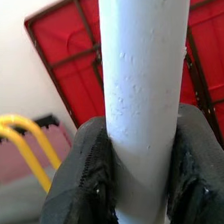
From point (58,42) to the white pole at (143,93) it is 969 mm.
From point (125,204) to point (106,51) it is 52 mm.
From point (174,136) to point (139,205) it is 27 mm.
From point (9,209) to point (212,10) it is 1185 mm.
Comparing point (212,10) with point (106,51), the object at greater depth is point (212,10).
The distance between the lens and the white pole at (143,93) is 60 mm.
